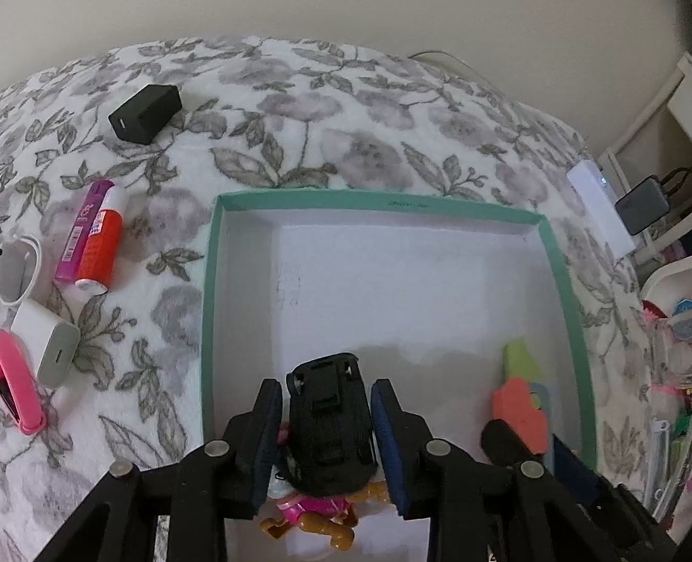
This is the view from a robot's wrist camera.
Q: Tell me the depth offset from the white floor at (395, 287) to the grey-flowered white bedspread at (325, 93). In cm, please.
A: By about 7.2 centimeters.
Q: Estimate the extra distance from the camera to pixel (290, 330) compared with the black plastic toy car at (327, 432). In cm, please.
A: Just about 6.7 centimeters.
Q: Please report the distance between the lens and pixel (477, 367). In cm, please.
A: 18.5 centimeters from the camera.
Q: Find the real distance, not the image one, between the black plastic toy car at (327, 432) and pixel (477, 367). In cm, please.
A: approx 11.9 centimeters
